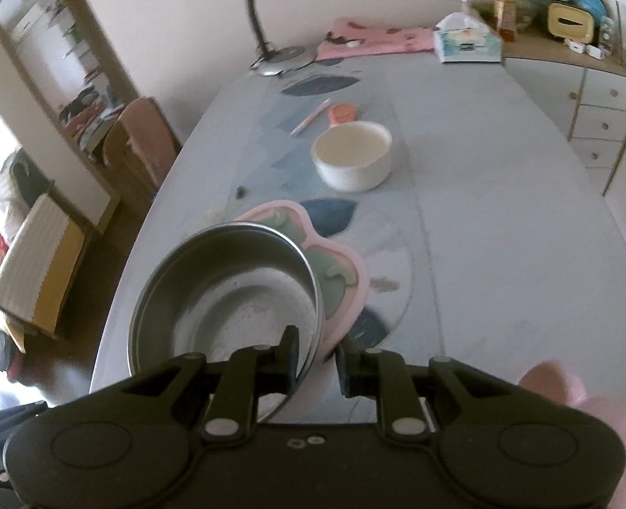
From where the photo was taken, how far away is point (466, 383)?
73 millimetres

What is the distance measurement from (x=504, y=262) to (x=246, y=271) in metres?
0.302

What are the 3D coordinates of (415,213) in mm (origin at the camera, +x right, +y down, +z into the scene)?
(135, -55, 404)

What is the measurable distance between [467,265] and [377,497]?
13.74 inches

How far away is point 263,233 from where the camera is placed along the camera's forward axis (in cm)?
17.1

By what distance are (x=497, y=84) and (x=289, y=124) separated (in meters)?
0.476

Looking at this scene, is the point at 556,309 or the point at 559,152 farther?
the point at 559,152

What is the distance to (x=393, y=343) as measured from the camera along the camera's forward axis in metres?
0.315

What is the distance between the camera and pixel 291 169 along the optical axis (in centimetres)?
51.8

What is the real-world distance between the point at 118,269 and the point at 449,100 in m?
1.862

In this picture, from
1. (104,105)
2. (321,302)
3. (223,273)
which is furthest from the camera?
(104,105)

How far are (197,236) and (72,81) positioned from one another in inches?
156.41

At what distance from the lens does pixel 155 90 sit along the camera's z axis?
1.085 m

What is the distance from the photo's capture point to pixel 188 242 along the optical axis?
18.0 cm

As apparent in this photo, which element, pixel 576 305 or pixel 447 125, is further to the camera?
pixel 447 125

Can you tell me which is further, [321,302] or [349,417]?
[349,417]

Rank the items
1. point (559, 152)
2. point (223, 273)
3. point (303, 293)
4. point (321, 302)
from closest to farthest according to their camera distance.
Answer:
point (321, 302), point (303, 293), point (223, 273), point (559, 152)

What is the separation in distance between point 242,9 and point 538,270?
3.674 ft

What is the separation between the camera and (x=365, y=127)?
1.468ft

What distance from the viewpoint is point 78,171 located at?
170.8 cm

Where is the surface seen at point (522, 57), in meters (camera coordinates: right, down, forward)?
(0.549, -0.525, 0.578)

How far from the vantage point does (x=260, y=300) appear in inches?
7.43

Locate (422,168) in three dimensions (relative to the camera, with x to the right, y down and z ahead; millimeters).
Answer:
(165, -130, 447)
